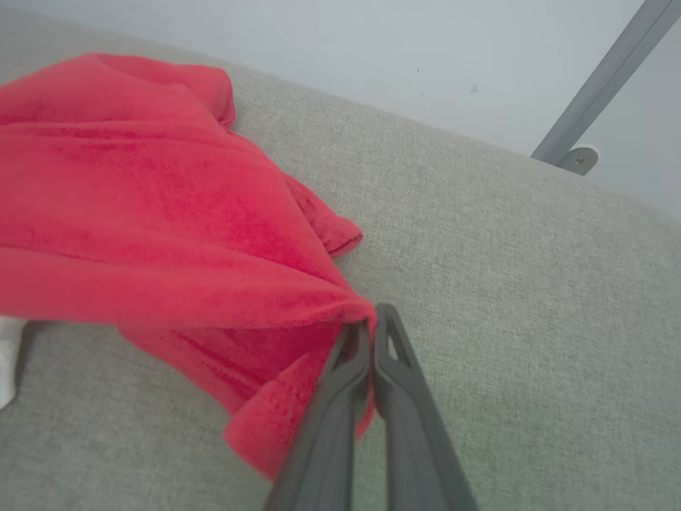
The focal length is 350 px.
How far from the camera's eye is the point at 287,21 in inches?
13.27

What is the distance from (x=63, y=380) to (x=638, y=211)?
378mm

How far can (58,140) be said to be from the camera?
0.15 meters

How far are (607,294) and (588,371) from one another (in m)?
0.06

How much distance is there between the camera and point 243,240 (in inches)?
5.40

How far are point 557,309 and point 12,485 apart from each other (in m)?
0.26

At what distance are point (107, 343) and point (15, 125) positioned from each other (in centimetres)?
10.2

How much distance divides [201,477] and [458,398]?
4.48 inches

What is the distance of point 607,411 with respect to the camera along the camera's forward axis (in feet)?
0.56

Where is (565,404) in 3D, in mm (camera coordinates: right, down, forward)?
(115, 76, 169)

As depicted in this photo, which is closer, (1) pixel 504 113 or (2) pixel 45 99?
(2) pixel 45 99

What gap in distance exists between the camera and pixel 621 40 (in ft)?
0.96

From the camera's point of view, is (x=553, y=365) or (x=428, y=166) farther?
(x=428, y=166)

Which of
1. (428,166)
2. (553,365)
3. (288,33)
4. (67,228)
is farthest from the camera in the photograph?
(288,33)

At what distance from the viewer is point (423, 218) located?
0.22 m

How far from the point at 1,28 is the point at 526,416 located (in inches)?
17.54

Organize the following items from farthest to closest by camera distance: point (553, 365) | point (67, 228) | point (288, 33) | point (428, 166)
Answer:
1. point (288, 33)
2. point (428, 166)
3. point (553, 365)
4. point (67, 228)

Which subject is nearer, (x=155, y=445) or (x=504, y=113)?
(x=155, y=445)

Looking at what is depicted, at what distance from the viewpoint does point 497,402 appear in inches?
6.46

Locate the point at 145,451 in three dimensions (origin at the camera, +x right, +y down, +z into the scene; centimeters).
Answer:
(-7.5, 7.6, 13.7)

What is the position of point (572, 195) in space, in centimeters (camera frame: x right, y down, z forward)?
(17.7, -4.6, 25.3)

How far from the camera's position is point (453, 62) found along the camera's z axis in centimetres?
33.6

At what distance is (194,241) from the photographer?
13.3 centimetres
